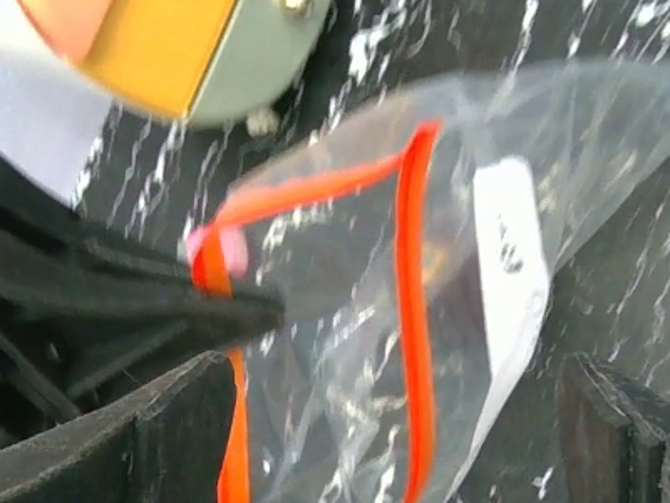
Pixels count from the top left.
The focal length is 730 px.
Question: At what distance from the camera does the point at (x=304, y=24) appear? (Unit: cm)
Answer: About 53.1 cm from the camera.

Question: Distance between the point at (x=434, y=12) and the point at (x=195, y=388) please
(Unit: cm)
Answer: Straight line: 44.0 cm.

Question: What's the z-distance of the point at (x=175, y=297) from the camera? (Unit: cm)
Answer: 25.9 cm.

Question: Need to know if the point at (x=503, y=478) is further from the camera than the point at (x=434, y=12). True or false?
Answer: False

Question: If I drew a straight line from the point at (x=304, y=24) to the point at (x=99, y=202), how long would it be? (Unit: cm)
Answer: Just about 25.7 cm.

